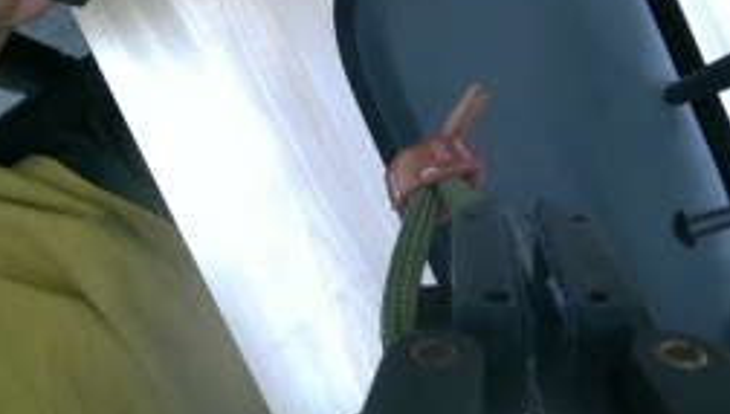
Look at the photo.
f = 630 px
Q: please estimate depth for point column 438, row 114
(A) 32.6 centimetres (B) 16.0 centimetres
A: A
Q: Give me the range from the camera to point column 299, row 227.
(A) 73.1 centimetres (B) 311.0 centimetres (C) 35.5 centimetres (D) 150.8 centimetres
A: C
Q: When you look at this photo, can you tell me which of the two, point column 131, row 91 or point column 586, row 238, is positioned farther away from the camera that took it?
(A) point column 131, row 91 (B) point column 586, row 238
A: A
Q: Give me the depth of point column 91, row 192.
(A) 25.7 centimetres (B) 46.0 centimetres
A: B
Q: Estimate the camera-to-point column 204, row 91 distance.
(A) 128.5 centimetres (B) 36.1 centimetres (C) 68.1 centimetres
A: B
